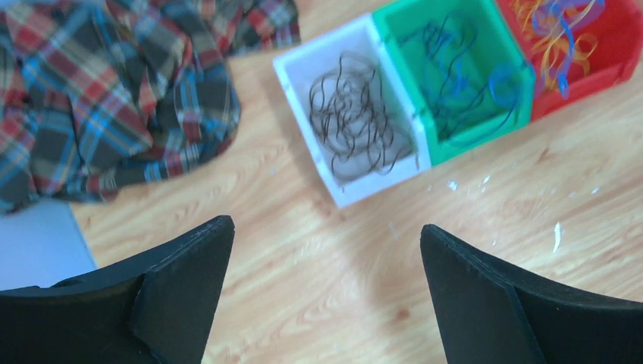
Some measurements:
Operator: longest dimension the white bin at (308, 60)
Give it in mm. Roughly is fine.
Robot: 186
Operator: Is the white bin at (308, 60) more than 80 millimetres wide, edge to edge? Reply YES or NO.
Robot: YES
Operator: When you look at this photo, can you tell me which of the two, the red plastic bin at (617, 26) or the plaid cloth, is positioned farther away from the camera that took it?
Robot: plaid cloth
